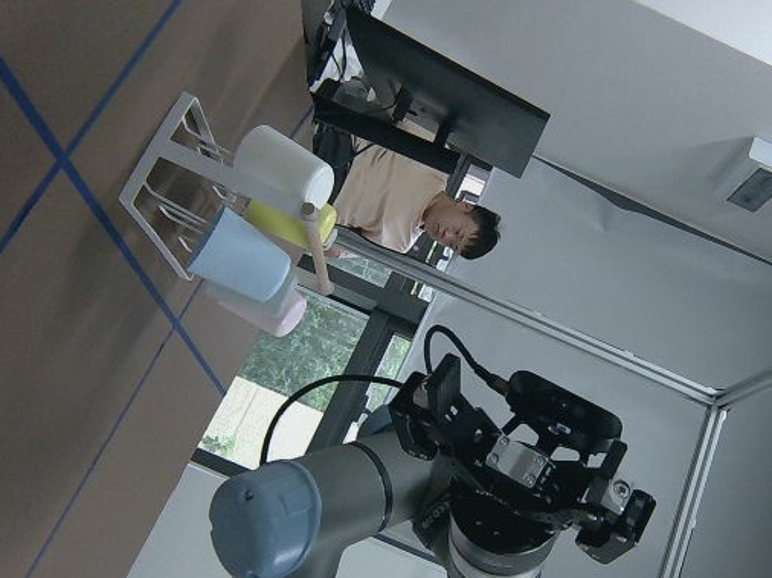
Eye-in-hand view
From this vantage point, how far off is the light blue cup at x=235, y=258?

0.695 m.

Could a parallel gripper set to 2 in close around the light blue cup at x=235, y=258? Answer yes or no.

No.

